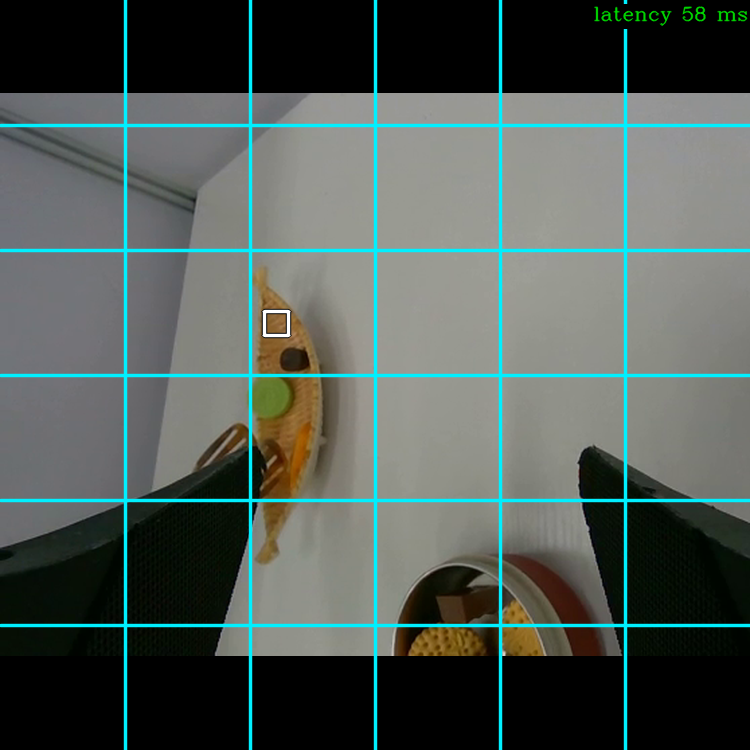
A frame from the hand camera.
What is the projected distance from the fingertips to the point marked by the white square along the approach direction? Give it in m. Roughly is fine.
The point marked by the white square: 0.31 m.
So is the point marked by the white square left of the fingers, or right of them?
Left, that's it.
